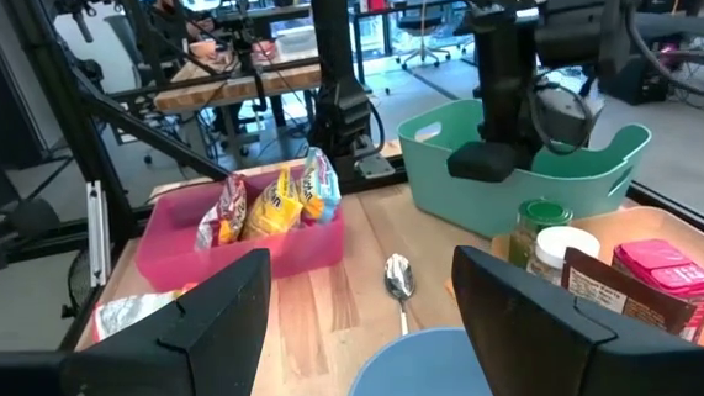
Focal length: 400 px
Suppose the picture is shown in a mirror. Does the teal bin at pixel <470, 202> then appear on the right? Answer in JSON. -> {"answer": "no"}
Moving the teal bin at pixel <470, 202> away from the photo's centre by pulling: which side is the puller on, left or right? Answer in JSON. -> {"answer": "right"}
